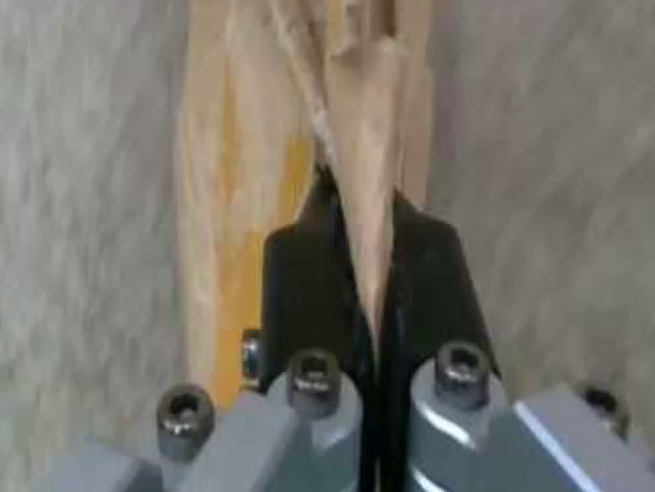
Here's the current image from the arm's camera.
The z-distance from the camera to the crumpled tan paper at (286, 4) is 125 mm.
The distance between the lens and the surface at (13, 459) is 178 mm.
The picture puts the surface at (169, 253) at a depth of 173 mm.
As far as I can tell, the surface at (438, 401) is 92 mm from the camera.
